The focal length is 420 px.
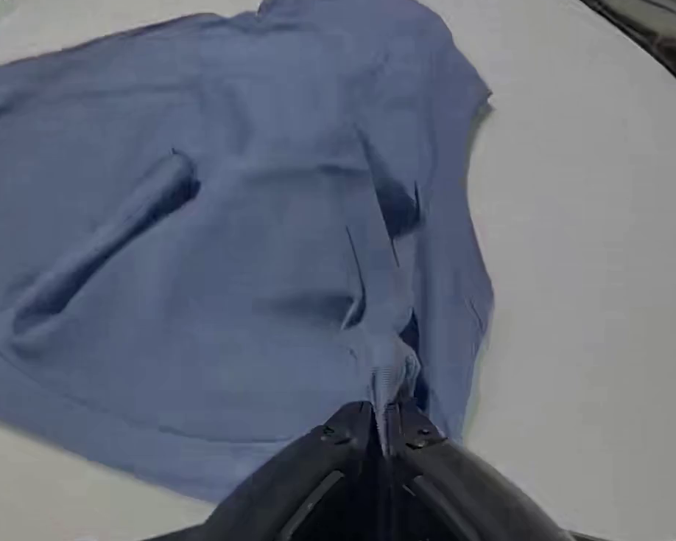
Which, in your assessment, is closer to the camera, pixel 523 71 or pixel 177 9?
pixel 523 71

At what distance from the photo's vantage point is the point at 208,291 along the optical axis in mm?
191

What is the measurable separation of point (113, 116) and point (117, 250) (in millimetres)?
160

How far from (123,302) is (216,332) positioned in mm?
53

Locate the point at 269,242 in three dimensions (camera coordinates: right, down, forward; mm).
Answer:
(-33, -13, 202)

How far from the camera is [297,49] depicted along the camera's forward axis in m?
0.33

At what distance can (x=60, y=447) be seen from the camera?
0.15 metres

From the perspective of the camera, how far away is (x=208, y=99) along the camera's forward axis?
0.932 ft

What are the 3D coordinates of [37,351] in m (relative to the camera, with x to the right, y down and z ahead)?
(-0.151, 0.043, 0.175)

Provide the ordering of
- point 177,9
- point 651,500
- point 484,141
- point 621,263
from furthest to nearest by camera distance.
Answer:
1. point 177,9
2. point 484,141
3. point 621,263
4. point 651,500

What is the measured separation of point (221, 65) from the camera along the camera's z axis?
0.33m

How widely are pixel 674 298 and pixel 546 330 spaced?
0.08 m

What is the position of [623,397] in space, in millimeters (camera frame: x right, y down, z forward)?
(122, 59, 150)

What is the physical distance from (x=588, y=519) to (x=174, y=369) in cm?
17.9

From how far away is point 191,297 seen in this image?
190 mm

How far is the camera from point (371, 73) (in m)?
0.29

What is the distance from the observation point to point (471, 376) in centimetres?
16.0

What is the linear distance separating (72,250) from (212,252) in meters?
0.09

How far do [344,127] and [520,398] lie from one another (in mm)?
185

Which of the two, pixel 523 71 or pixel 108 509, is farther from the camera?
pixel 523 71

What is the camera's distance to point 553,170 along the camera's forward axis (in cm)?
22.9

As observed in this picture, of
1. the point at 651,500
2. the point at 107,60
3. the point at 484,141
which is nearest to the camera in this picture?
the point at 651,500

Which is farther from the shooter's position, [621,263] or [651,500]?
[621,263]
